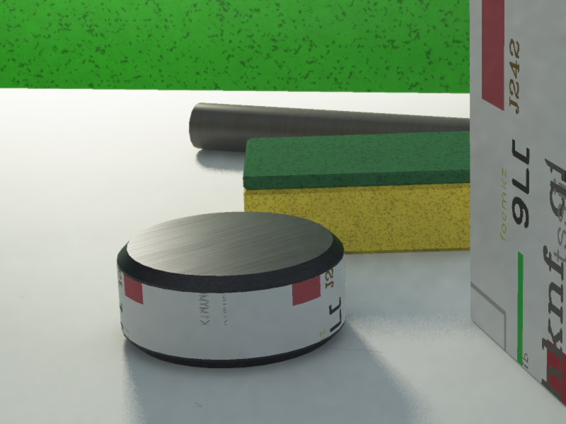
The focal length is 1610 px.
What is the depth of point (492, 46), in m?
0.559
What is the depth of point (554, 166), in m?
0.519
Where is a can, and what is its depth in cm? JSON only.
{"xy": [231, 289], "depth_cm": 56.2}
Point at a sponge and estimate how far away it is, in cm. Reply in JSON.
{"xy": [368, 187], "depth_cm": 68.3}
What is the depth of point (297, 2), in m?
1.254
